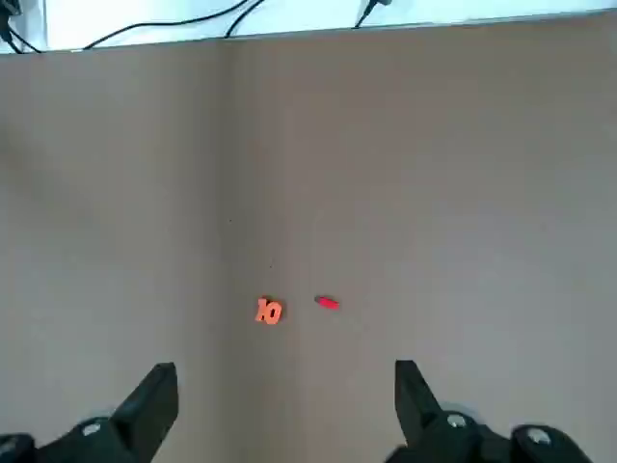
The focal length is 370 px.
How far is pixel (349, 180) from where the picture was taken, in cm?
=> 62.1 centimetres
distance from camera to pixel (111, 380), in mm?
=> 618 millimetres
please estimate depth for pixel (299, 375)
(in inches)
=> 24.5 inches
